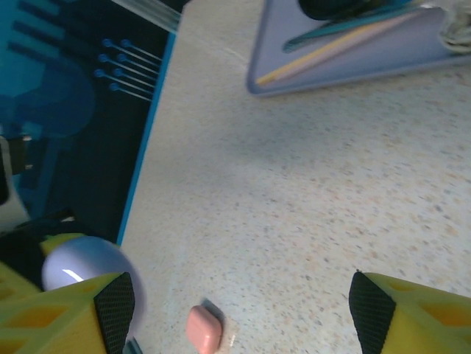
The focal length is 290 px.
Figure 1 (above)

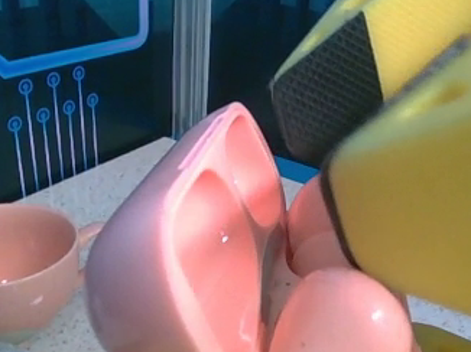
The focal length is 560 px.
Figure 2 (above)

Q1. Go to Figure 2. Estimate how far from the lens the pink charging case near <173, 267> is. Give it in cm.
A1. 5.1 cm from the camera.

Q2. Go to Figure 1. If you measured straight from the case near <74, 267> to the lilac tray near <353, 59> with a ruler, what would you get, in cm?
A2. Looks like 28.0 cm.

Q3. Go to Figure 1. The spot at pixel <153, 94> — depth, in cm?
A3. The camera is 75.5 cm from the spot at pixel <153, 94>.

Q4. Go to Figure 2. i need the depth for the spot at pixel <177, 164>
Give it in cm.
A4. The depth is 6.7 cm.

